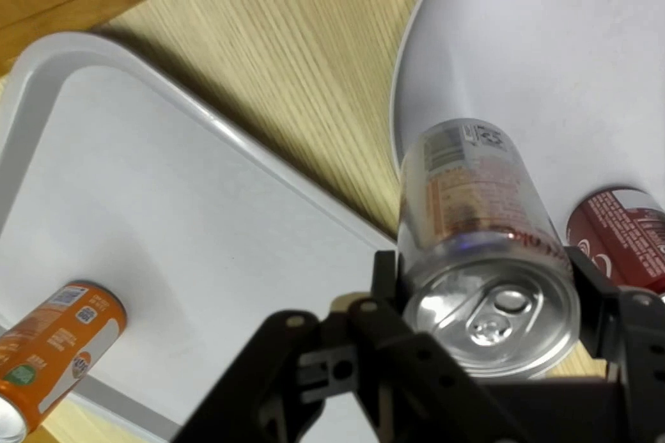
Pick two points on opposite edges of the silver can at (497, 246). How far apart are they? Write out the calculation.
Real size: about 4.9 cm
Endpoints: (398, 258), (559, 240)
Size in the image = sqrt((559 - 398)^2 + (258 - 240)^2) = 162 px
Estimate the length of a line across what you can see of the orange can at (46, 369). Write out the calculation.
Real size: about 5.4 cm
Endpoints: (5, 332), (69, 391)
Size in the image = sqrt((69 - 5)^2 + (391 - 332)^2) = 87 px
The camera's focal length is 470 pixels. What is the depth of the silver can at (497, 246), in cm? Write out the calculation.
Depth = focal length * real size / size in the image = 470 * 4.9 / 162 = 14.2 cm
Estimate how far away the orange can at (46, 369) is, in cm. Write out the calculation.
Depth = focal length * real size / size in the image = 470 * 5.4 / 87 = 29.2 cm
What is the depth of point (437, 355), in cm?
9.7
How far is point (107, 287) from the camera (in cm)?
36.3
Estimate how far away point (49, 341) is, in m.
0.308
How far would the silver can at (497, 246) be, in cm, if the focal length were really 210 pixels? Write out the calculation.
Depth = focal length * real size / size in the image = 210 * 4.9 / 162 = 6.4 cm
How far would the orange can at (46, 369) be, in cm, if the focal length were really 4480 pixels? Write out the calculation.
Depth = focal length * real size / size in the image = 4480 * 5.4 / 87 = 278.1 cm
